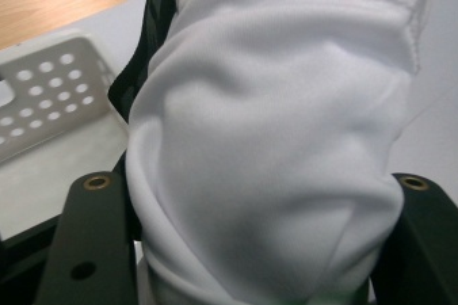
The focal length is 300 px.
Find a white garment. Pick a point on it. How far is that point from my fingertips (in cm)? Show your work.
Where the fingertips would meet: pixel (232, 150), depth ≈ 10.8 cm
White garment: pixel (266, 118), depth ≈ 6.1 cm
Forward = object depth − fingertip depth = 6.1 − 10.8 = -4.7 cm
Right of the fingertips ≈ 0.5 cm
Down from the fingertips ≈ -0.4 cm
Distance = √(forward² + right² + down²) = √((-4.7)² + 0.5² + (-0.4)²) = 4.7 cm
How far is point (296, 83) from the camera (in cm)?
6.0
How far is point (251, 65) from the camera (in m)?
0.06
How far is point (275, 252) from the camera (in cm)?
6.2
